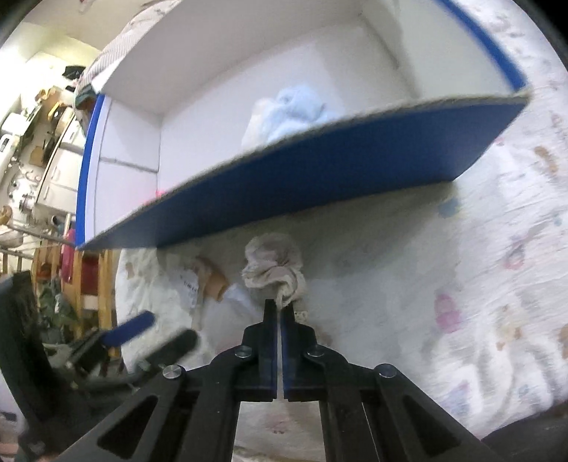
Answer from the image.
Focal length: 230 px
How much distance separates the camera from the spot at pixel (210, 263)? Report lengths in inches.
8.3 in
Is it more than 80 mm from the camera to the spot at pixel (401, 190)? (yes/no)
Yes
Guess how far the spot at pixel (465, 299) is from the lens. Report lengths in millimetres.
104 mm
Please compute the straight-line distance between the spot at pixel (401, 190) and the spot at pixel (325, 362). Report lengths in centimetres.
12.7 cm
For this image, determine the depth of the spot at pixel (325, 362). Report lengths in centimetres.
7.1 cm
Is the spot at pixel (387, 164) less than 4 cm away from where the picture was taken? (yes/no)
No
